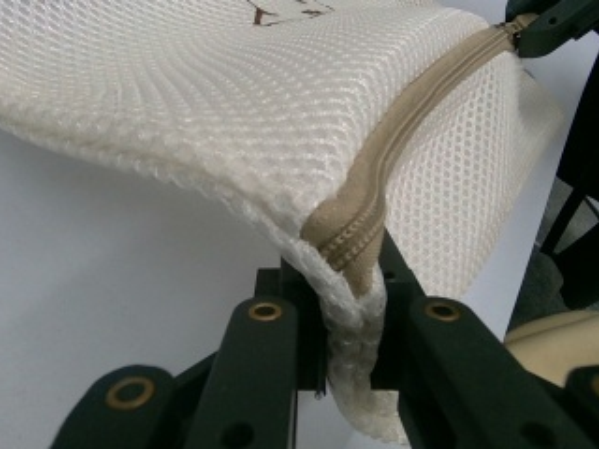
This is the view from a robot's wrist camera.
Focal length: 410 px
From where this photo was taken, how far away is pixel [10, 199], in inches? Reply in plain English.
As far as I can tell, pixel [10, 199] is 4.7 in from the camera.
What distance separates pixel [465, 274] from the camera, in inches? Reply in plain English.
The distance from the camera to pixel [465, 274] is 5.6 in.
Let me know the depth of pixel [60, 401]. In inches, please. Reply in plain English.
From the lens, pixel [60, 401] is about 4.0 in away.
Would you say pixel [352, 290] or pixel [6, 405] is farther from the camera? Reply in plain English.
Measured from the camera, the farther of pixel [352, 290] and pixel [6, 405] is pixel [6, 405].
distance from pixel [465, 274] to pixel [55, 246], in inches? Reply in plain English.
The estimated distance from pixel [55, 246] to pixel [465, 274] is 5.2 in.
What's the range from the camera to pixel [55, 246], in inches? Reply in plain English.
In this image, the depth of pixel [55, 246] is roughly 4.6 in.
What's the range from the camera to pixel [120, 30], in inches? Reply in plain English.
Pixel [120, 30] lies at roughly 5.9 in from the camera.
